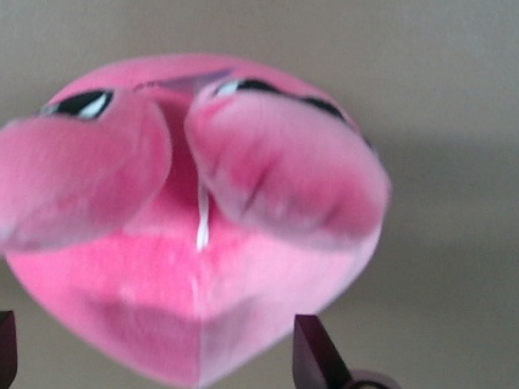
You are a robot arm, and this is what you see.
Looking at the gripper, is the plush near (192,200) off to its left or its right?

right

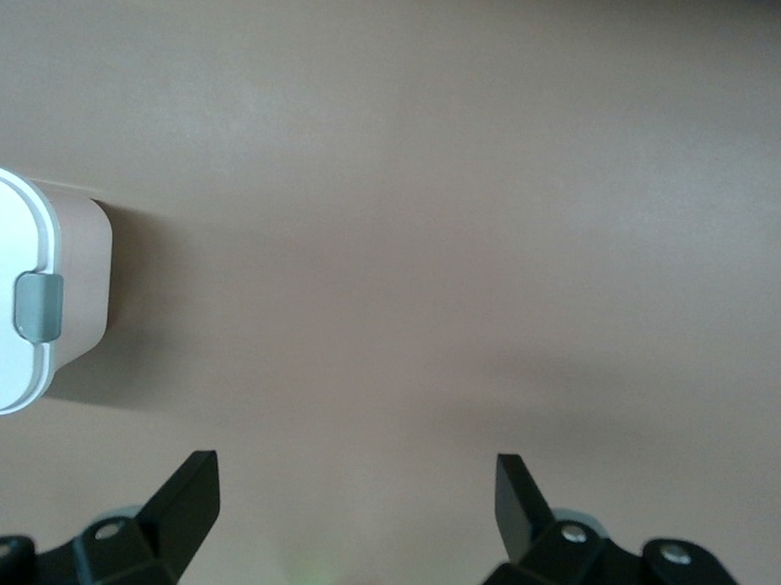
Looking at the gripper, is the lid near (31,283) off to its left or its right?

left

